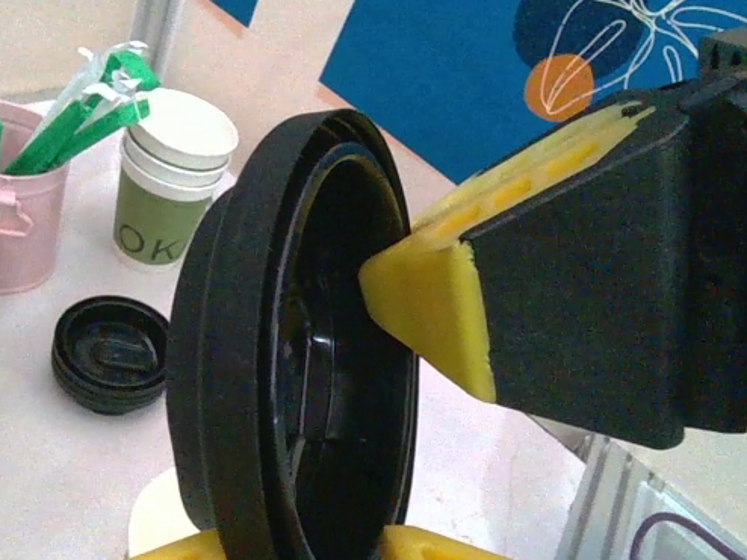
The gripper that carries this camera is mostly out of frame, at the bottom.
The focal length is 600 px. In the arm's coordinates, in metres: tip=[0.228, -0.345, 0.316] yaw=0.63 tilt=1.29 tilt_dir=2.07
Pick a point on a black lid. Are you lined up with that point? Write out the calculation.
Black lid: pixel (271, 351)
Spot straight below the gripper: (311, 556)
Gap right in the image ≈ -0.019 m
Gap up in the image ≈ 0.008 m
Image right, in the arm's axes = (cos(yaw), sin(yaw)) = (cos(0.63), sin(0.63)) = (0.808, 0.589)
Image up, in the arm's axes = (-sin(yaw), cos(yaw)) = (-0.589, 0.808)
Move = gap right × image right + gap up × image up = -0.019 × (0.808, 0.589) + 0.008 × (-0.589, 0.808) = (-0.020, -0.005) m
New position = tip + move = (0.228, -0.345) + (-0.020, -0.005) = (0.208, -0.350) m
Distance to move = √((-0.020)² + (-0.005)²) = 0.021 m
Lined up (within 0.02 m)? 0.021 ≥ 0.02, so no
